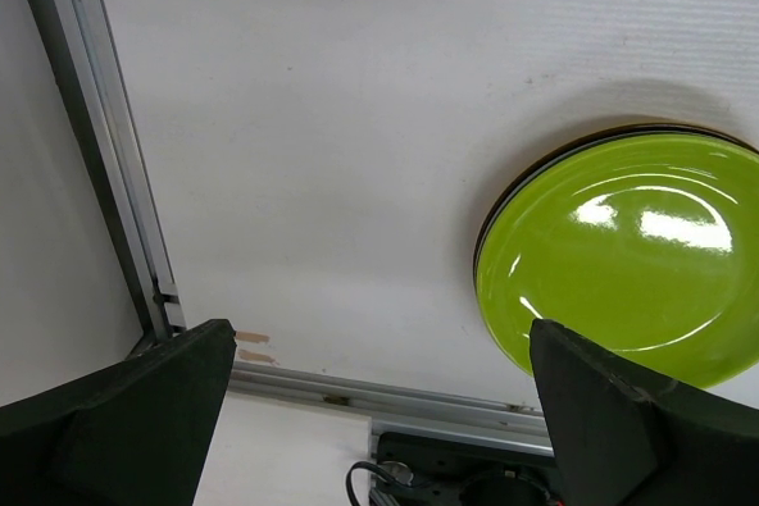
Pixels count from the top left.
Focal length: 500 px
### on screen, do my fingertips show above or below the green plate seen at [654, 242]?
In the photo, the fingertips are below the green plate seen at [654, 242].

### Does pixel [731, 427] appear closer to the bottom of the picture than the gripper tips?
Yes.

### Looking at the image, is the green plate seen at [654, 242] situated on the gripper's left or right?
Compared with the jaws, the green plate seen at [654, 242] is off to the right.

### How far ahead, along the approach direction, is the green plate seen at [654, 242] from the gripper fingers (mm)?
The forward distance from the fingertips along the approach axis to the green plate seen at [654, 242] is 85 mm.

